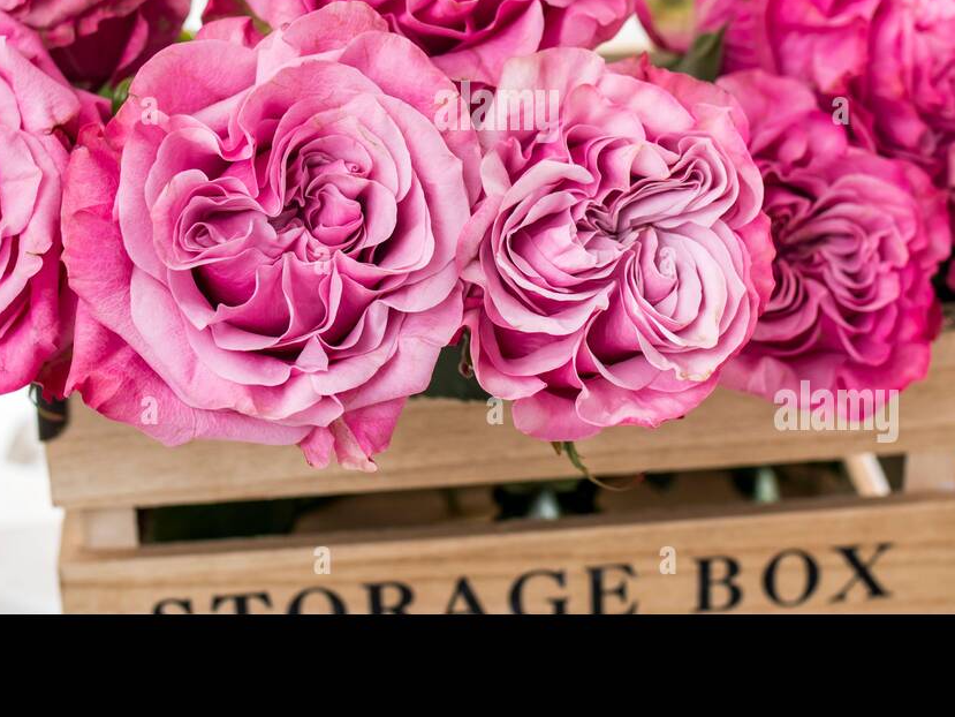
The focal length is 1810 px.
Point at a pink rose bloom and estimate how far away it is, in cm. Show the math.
Location: (271, 236)
Endpoints: (176, 443), (374, 15)
Apparent size = sqrt((374 - 176)**2 + (443 - 15)**2) = 472 px
True size ~ 9.5 cm
Depth = focal length * true size / apparent size = 1810 * 9.5 / 472 = 36.4 cm
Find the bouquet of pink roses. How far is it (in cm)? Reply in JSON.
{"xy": [456, 127], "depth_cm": 37.2}
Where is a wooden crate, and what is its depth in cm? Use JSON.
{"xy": [547, 558], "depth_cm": 48.1}
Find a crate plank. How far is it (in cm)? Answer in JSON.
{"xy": [517, 455], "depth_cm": 46.8}
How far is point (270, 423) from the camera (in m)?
0.371
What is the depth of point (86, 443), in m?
0.457
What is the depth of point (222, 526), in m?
0.489
